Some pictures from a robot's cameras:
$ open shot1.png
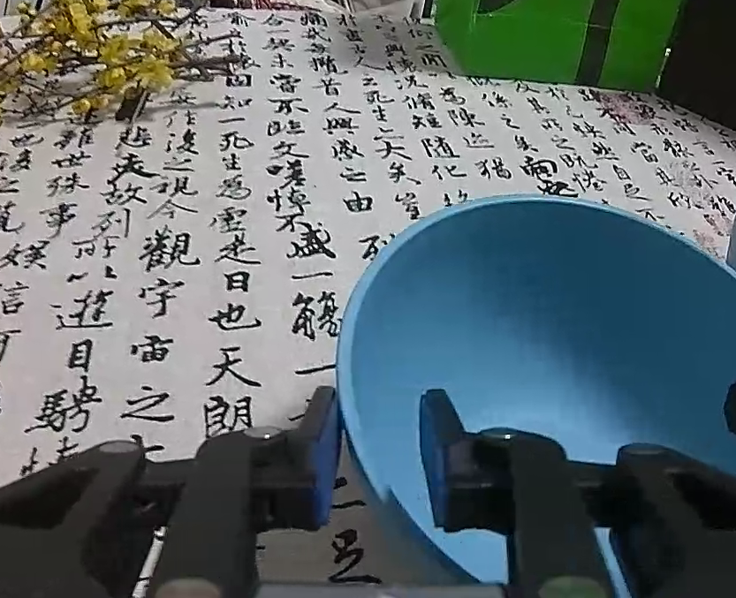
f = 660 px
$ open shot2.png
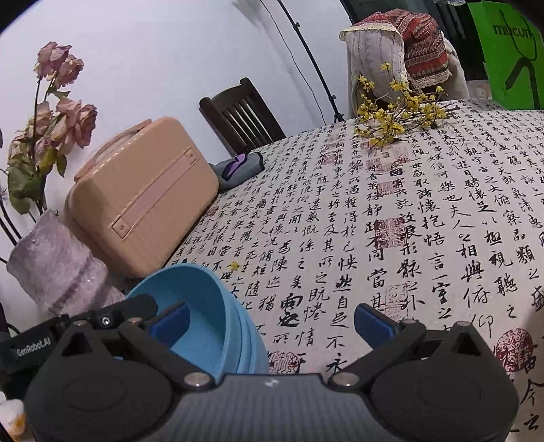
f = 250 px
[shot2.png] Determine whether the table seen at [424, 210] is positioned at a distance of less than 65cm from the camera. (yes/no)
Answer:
yes
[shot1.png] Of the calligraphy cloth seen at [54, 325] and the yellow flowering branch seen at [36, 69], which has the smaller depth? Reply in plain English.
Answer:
Going with the calligraphy cloth.
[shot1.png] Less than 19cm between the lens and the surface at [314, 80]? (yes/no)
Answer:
no
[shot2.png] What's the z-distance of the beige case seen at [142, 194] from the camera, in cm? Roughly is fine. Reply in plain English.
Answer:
Estimated at 43cm.
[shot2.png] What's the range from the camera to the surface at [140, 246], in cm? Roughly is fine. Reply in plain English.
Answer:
It's about 43cm away.
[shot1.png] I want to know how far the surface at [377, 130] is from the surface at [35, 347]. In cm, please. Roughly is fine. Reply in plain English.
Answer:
roughly 25cm
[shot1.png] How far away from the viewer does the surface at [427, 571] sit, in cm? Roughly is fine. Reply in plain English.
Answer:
The surface at [427, 571] sits about 14cm away.
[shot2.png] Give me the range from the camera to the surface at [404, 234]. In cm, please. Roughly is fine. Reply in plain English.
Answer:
Around 27cm.
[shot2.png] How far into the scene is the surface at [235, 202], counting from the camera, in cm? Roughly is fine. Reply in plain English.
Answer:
Roughly 55cm.
